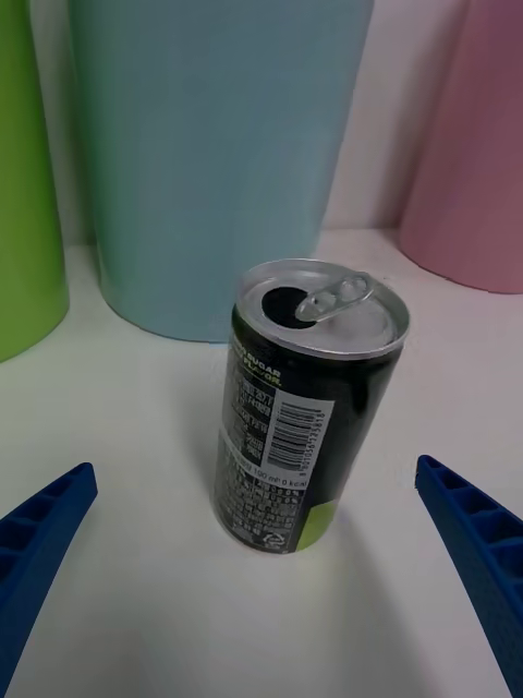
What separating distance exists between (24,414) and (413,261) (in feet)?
1.16

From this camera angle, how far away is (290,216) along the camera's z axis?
23.7 centimetres

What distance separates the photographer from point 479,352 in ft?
0.99

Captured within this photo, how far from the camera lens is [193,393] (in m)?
0.24

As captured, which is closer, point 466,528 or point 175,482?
point 466,528

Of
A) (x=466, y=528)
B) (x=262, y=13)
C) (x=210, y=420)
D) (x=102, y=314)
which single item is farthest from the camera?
(x=102, y=314)

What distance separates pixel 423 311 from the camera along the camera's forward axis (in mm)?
341

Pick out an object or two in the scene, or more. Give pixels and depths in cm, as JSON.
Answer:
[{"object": "can", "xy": [304, 410], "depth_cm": 12.0}, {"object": "light blue bin", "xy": [206, 153], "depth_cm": 20.2}]

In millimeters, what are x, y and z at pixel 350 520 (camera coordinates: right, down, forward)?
(39, 73, 183)

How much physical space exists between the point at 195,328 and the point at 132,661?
0.17m

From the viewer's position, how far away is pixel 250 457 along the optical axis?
139 mm

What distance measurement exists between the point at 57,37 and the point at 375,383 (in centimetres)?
31.7

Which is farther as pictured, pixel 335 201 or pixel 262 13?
pixel 335 201

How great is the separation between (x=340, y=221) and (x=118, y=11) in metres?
0.31

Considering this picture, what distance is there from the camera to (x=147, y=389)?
23.4 cm

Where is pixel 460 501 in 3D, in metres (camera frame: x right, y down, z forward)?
(0.059, 0.044, 0.124)

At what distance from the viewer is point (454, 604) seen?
159 millimetres

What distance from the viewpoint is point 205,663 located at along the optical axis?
13.5 centimetres
